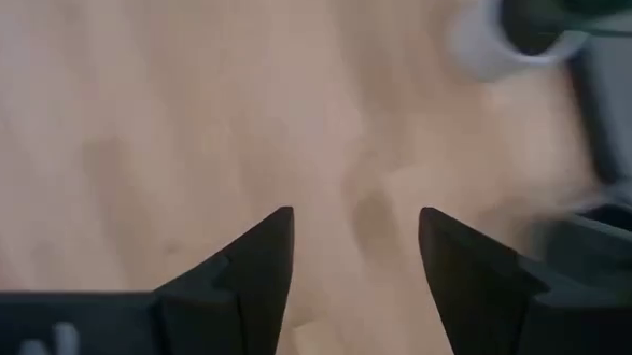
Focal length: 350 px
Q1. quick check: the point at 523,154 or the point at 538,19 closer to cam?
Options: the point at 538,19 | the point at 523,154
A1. the point at 538,19

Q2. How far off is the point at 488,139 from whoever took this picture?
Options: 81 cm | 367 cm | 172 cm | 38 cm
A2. 38 cm

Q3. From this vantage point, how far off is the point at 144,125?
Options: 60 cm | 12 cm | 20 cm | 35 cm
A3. 35 cm

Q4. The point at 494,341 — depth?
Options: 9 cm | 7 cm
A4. 7 cm

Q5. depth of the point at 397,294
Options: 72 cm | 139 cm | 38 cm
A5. 38 cm

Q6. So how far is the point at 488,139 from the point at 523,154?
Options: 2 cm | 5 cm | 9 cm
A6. 5 cm

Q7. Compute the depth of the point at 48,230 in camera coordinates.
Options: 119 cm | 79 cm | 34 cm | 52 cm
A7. 34 cm

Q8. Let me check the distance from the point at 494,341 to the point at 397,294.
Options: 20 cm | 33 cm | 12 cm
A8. 33 cm

